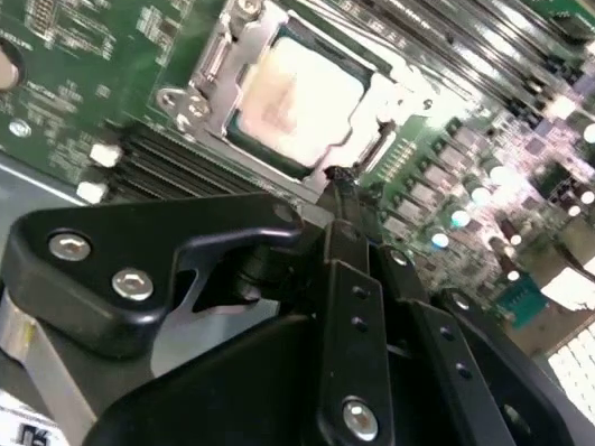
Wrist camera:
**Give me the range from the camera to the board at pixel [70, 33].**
0.179 meters

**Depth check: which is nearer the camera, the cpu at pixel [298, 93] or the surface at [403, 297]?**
the surface at [403, 297]

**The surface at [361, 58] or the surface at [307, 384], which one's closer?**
the surface at [307, 384]

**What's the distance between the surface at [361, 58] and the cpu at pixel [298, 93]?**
0.028 meters

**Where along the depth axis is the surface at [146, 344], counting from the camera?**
0.073 meters

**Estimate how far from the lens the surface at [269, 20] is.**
0.167 meters

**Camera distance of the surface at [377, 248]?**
0.124 meters

